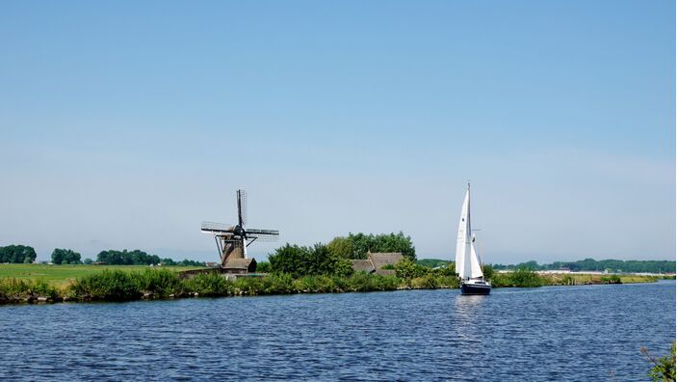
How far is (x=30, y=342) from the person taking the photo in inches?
1800

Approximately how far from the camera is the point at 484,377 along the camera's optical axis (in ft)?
120

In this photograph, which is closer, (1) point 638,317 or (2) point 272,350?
(2) point 272,350

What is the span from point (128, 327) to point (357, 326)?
16865 mm

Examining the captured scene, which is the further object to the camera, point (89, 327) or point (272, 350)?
point (89, 327)

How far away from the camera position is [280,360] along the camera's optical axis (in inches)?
1619

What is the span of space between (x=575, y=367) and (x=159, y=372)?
20826 mm

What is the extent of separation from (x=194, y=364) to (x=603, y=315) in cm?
4725

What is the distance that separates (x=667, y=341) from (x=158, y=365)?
35054 mm

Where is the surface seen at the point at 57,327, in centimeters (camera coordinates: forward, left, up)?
(5388, 1947, -942)

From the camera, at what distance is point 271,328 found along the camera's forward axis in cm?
5700

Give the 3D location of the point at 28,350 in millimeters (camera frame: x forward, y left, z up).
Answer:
(42656, 16997, -8722)

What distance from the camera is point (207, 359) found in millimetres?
41000

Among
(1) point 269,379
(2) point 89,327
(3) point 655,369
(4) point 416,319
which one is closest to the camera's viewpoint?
(3) point 655,369

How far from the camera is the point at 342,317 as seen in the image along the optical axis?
220 feet

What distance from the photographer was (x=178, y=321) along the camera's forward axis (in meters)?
60.2

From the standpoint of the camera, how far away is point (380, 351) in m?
45.1

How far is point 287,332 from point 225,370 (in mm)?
17517

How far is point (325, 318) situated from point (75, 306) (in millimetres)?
24623

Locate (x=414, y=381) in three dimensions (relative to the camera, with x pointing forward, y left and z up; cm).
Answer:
(3519, -341, -859)

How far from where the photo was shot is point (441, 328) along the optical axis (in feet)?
196

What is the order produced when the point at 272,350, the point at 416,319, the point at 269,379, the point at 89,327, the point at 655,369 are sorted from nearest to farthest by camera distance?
the point at 655,369 → the point at 269,379 → the point at 272,350 → the point at 89,327 → the point at 416,319

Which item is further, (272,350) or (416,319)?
(416,319)
